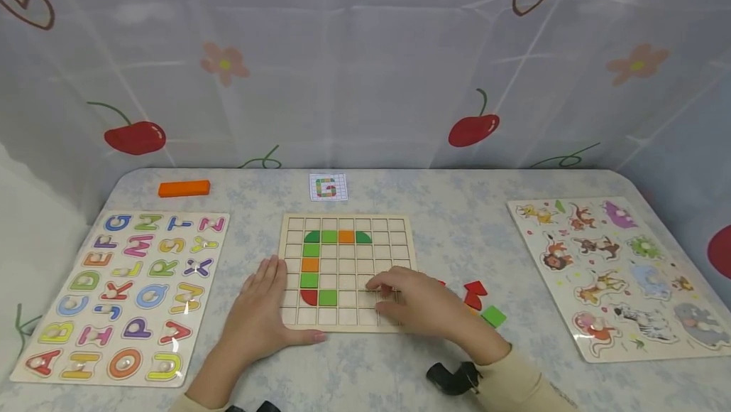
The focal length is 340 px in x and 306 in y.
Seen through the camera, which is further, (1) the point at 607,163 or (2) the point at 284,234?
(1) the point at 607,163

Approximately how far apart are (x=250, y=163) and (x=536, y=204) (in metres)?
0.55

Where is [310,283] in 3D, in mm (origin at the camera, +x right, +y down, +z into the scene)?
(-84, 132, 512)

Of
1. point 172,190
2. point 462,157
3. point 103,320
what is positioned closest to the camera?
point 103,320

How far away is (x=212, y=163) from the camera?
0.65 meters

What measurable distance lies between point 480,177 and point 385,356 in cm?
41.7

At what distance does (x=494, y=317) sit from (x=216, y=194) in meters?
0.52

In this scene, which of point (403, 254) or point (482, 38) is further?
point (403, 254)

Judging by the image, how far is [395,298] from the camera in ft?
1.67

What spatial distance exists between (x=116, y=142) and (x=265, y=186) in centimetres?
27.3

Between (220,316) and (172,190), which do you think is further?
(172,190)

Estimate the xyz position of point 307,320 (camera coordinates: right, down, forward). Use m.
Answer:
(-0.084, 0.182, 0.477)

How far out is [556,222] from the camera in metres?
0.62

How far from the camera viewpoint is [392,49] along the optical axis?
1.565 ft

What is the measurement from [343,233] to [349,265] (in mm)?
65

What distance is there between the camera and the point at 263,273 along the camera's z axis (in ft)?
1.66

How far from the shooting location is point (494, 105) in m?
0.62

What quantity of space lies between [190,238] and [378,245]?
0.32m

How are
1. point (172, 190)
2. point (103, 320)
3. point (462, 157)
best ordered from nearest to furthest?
point (103, 320)
point (172, 190)
point (462, 157)

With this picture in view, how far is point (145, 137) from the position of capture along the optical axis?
0.59 meters

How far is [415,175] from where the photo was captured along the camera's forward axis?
679mm

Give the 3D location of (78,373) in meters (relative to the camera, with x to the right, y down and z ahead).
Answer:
(-0.371, 0.242, 0.403)

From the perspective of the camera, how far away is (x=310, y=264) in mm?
534
